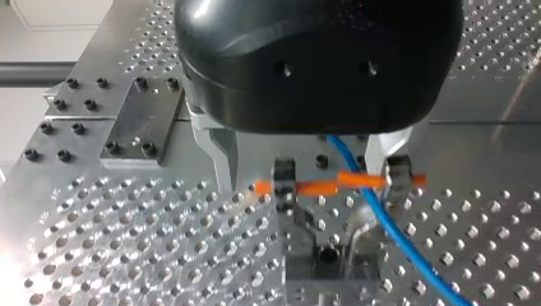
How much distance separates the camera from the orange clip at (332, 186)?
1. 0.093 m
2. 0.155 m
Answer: 1. 0.093 m
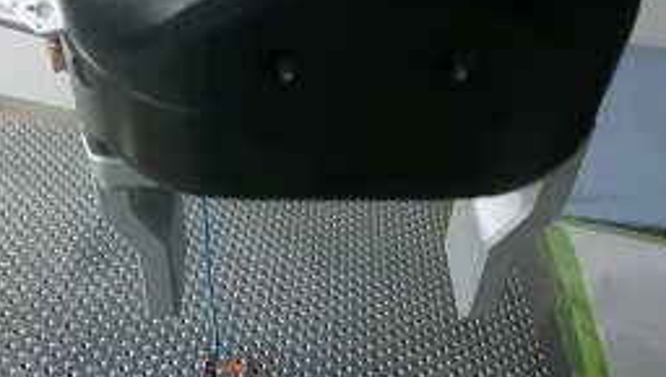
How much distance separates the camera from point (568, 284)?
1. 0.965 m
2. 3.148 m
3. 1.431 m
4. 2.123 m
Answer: 1. 0.965 m
